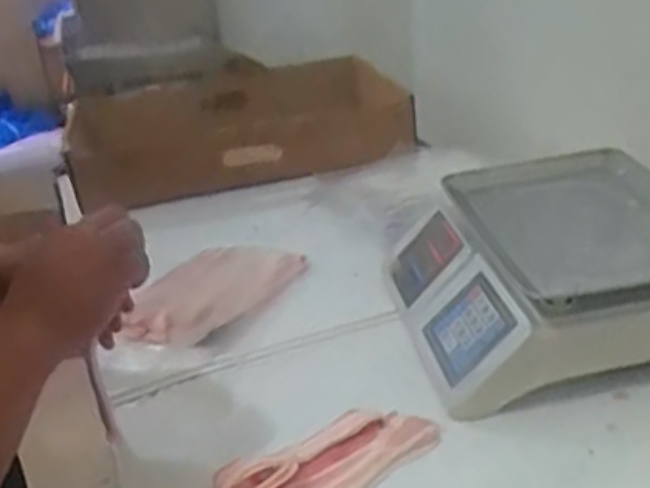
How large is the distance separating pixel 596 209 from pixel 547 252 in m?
0.13

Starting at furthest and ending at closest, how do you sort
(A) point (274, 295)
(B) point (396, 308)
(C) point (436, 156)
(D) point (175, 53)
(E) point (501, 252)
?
(D) point (175, 53)
(C) point (436, 156)
(A) point (274, 295)
(B) point (396, 308)
(E) point (501, 252)

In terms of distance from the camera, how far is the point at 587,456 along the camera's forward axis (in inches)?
29.10

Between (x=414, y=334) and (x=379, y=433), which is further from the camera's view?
(x=414, y=334)

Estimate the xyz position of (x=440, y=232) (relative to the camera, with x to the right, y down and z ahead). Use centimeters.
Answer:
(13.5, -1.4, 101.0)

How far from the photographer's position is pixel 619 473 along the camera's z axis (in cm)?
71.2

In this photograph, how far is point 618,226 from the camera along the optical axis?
92.6cm

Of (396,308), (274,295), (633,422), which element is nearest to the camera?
(633,422)

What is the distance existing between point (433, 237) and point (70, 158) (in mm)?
739

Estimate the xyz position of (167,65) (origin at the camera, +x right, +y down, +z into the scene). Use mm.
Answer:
(-361, -410, 2018)

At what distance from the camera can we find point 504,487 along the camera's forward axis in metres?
0.71

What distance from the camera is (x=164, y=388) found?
37.67 inches

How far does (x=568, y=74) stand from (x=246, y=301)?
122.6 cm

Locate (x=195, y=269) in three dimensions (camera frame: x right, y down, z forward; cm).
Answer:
(-17.2, 3.4, 116.6)

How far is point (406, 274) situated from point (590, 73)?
1230 mm

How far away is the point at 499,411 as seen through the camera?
80.6 centimetres

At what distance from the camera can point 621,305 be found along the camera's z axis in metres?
0.81

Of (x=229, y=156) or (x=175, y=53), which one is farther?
(x=175, y=53)

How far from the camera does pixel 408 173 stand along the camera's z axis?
136.2 cm

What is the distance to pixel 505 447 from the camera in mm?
761

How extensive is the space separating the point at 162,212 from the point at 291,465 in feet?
2.50

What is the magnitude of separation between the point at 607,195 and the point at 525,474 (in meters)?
0.40

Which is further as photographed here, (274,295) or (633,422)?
(274,295)
